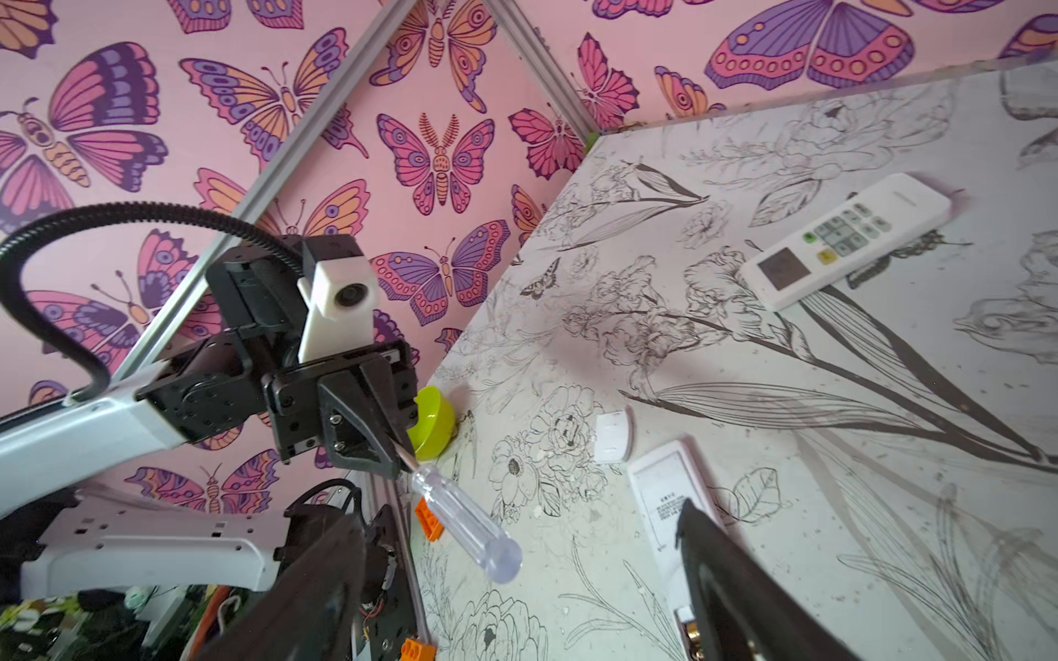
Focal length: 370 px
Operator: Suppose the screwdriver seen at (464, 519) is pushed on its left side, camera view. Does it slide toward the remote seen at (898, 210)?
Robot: Yes
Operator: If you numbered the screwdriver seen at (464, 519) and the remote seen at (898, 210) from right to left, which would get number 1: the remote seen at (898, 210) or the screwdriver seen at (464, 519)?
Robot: The remote
